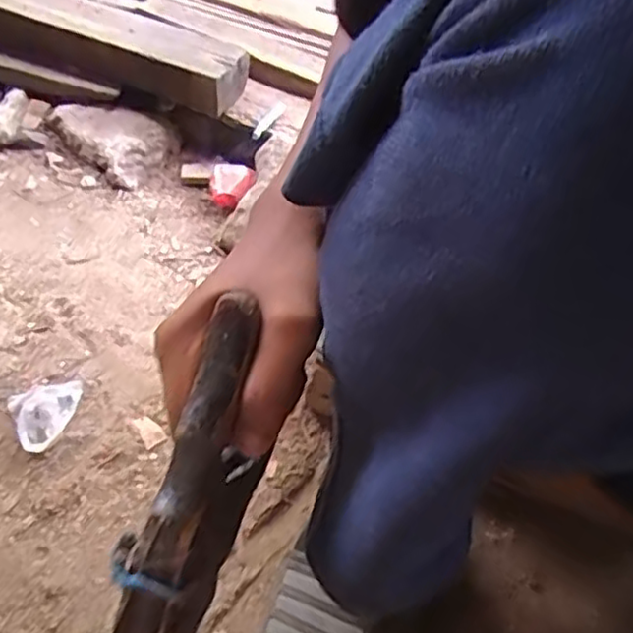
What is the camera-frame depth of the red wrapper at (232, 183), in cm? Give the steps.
Edges: (209, 181), (255, 181)
Real span across the view ≈ 5.0 cm
Span in the image = 255 - 209 = 46 px
Focal length ≈ 680 px
Depth = focal length · real span / span in the image = 680 · 5.0 / 46 = 73.9 cm
